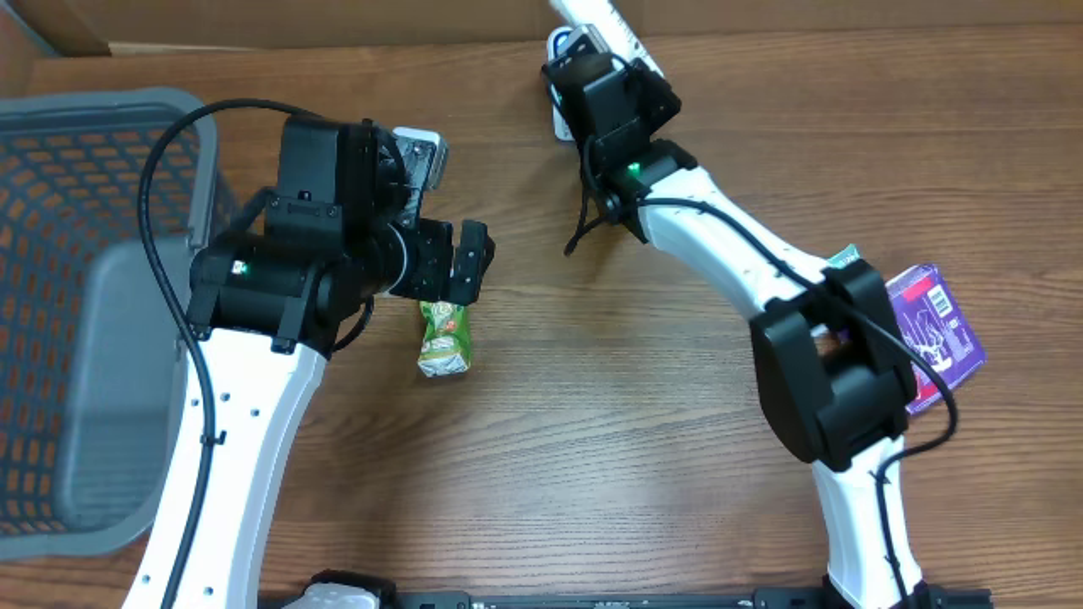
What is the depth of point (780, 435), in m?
0.576
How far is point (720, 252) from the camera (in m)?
0.579
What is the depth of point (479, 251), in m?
0.608
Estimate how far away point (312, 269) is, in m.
0.432
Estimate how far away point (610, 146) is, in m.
0.702
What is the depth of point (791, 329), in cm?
50.7
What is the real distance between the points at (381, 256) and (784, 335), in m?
0.281
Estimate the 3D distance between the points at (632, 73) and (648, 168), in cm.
15.9
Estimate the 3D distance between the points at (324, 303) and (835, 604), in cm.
55.5
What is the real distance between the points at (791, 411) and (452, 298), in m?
0.270
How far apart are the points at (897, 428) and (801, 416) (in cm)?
8.7
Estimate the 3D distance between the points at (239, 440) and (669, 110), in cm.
55.5
